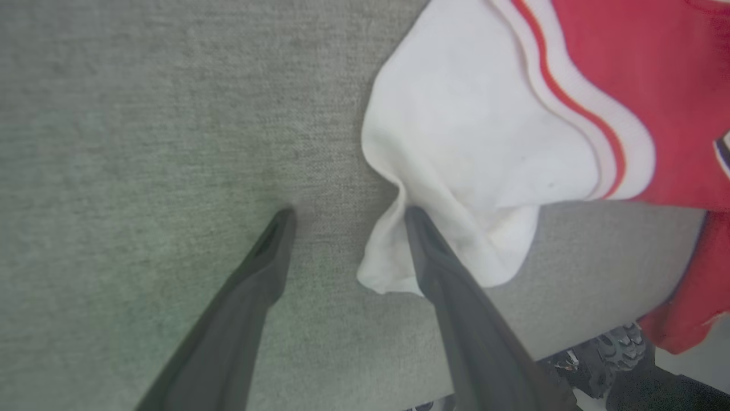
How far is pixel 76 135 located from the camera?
0.076 metres

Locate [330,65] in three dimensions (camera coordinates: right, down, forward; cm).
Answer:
(-1.0, -4.2, 8.9)

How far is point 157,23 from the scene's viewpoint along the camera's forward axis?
0.248 ft

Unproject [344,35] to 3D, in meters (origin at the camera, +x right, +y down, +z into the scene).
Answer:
(-0.006, -0.051, 0.088)

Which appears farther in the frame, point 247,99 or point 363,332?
point 363,332

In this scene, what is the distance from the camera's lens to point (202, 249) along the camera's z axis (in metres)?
0.092

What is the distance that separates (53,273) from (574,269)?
21.8cm

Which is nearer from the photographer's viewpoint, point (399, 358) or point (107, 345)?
point (107, 345)

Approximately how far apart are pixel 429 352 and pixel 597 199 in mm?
112

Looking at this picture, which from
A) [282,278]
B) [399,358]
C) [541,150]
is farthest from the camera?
[399,358]

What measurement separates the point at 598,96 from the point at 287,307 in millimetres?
158

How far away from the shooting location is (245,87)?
8.4 cm

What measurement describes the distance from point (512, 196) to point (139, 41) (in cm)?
13.4

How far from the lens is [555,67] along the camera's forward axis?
0.355 ft

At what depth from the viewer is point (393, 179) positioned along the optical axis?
0.328 feet

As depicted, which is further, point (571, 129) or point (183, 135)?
point (571, 129)

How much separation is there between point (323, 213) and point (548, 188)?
0.295ft

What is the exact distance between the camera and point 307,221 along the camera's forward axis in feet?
0.326

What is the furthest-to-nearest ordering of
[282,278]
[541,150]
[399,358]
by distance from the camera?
[399,358] > [541,150] > [282,278]

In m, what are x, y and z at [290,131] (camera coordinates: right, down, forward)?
(-0.024, -0.021, 0.090)

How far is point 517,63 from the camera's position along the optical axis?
104 millimetres

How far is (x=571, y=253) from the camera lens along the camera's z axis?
0.456 feet
